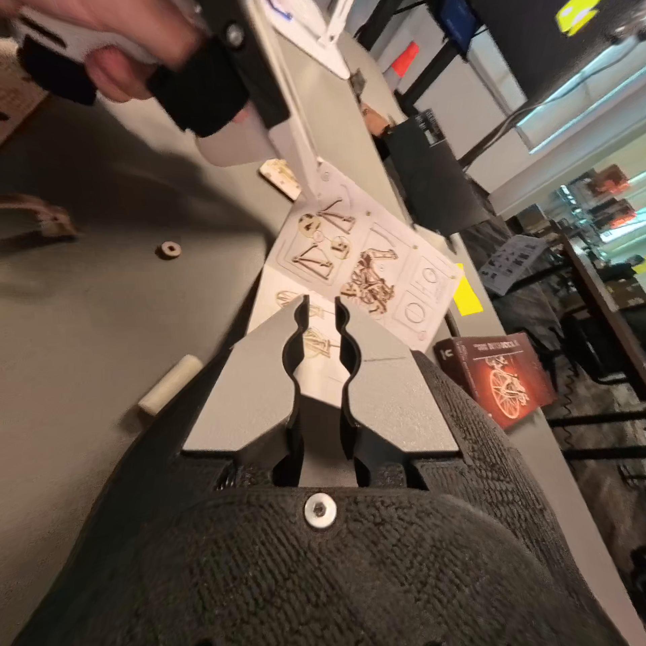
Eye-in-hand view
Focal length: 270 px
Q1. Along the viewing direction, how far away is the spot at pixel <155, 164>?
A. 10.6 centimetres B. 16.4 centimetres
A1. B

Q2. please estimate depth for the spot at pixel <100, 121>
A. 8.2 centimetres B. 15.4 centimetres C. 4.4 centimetres
A2. B

Q3. Q: distance between the spot at pixel <333, 404> and the spot at pixel <572, 534>?
A. 34.3 centimetres B. 52.1 centimetres C. 22.6 centimetres
A3. A

Q4. the depth at the spot at pixel <368, 37>?
A. 72.6 centimetres B. 127.2 centimetres
A4. B

Q5. At what distance from the camera does the spot at pixel <572, 534> appear?
A. 14.8 centimetres B. 29.1 centimetres
A5. B

